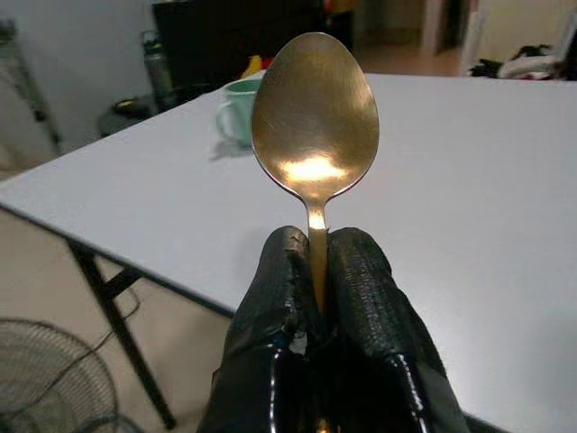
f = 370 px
The gold spoon at pixel (314, 118) sits 122 millimeters from the camera.
Of point (311, 110) and point (187, 291), the camera is closer to point (311, 110).
Seen from the camera, point (136, 267) lies at a depth of 310 millimeters.
